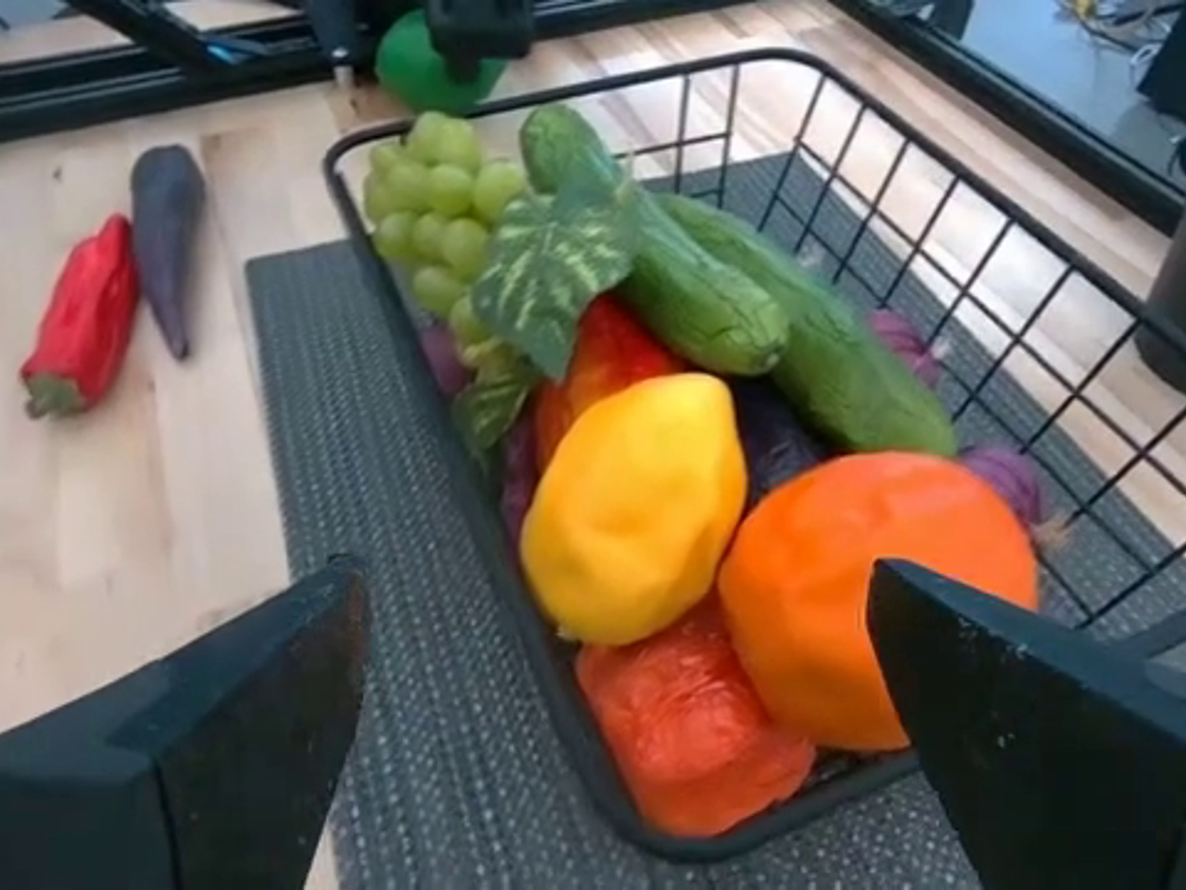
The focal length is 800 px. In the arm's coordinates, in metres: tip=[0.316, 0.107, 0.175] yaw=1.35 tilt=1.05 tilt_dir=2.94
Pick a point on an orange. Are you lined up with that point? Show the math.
Orange: at (824, 594)
Going straight down, the gripper lands at: (619, 761)
Error right in the picture ≈ 0.048 m
Error up in the picture ≈ 0.035 m
Picture right, in the arm's axes = (cos(yaw), sin(yaw)) = (cos(1.35), sin(1.35)) = (0.219, 0.976)
Picture up, in the arm's axes = (-sin(yaw), cos(yaw)) = (-0.976, 0.219)
Move = error right * picture right + error up * picture up = 0.048 * (0.219, 0.976) + 0.035 * (-0.976, 0.219) = (-0.024, 0.055) m
Goal = tip + move = (0.316, 0.107) + (-0.024, 0.055) = (0.292, 0.162) m
Distance to move = sqrt((-0.024)^2 + 0.055^2) = 0.060 m
Lined up (within 0.02 m)? 0.060 >= 0.02, so no
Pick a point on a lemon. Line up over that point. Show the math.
Lemon: at (633, 505)
Going straight down, the gripper lands at: (619, 761)
Error right in the picture ≈ 0.006 m
Error up in the picture ≈ 0.063 m
Picture right, in the arm's axes = (cos(yaw), sin(yaw)) = (cos(1.35), sin(1.35)) = (0.219, 0.976)
Picture up, in the arm's axes = (-sin(yaw), cos(yaw)) = (-0.976, 0.219)
Move = error right * picture right + error up * picture up = 0.006 * (0.219, 0.976) + 0.063 * (-0.976, 0.219) = (-0.060, 0.020) m
Goal = tip + move = (0.316, 0.107) + (-0.060, 0.020) = (0.256, 0.127) m
Distance to move = sqrt((-0.060)^2 + 0.020^2) = 0.063 m
Lined up before moving (within 0.02 m)? 0.063 >= 0.02, so no
